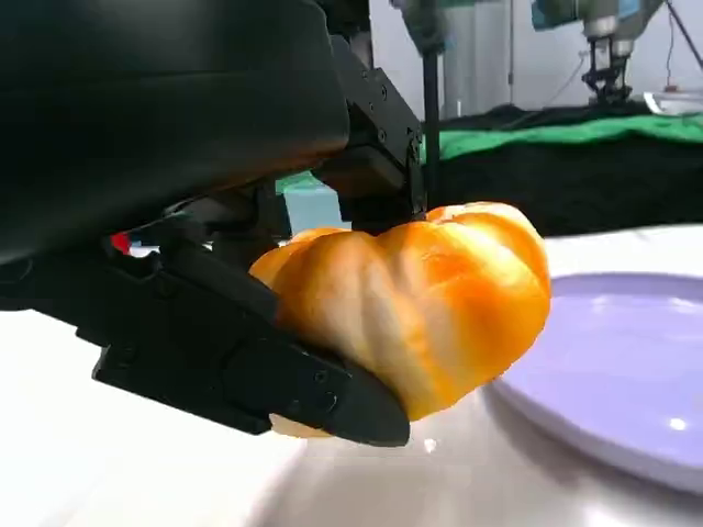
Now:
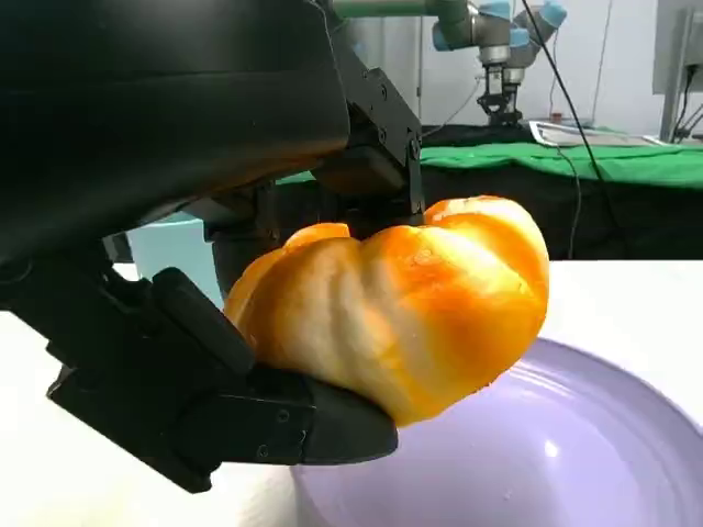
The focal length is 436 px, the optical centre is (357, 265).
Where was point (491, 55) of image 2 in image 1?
[597, 28]
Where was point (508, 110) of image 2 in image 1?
[616, 85]
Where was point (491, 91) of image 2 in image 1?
[598, 67]
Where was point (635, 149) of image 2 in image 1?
out of view
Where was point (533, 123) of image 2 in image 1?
[648, 95]
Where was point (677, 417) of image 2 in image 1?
out of view
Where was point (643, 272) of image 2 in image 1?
out of view
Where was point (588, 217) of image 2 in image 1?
out of view
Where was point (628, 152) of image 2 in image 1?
out of view
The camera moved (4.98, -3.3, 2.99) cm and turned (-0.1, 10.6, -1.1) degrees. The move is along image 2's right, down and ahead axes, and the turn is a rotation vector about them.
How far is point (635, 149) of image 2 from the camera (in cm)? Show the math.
Same point in image 1: out of view, so can't triangulate
Depth by eye ≈ 77.8 cm
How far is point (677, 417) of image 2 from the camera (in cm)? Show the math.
Same point in image 1: out of view, so can't triangulate
Depth by eye ≈ 21.4 cm
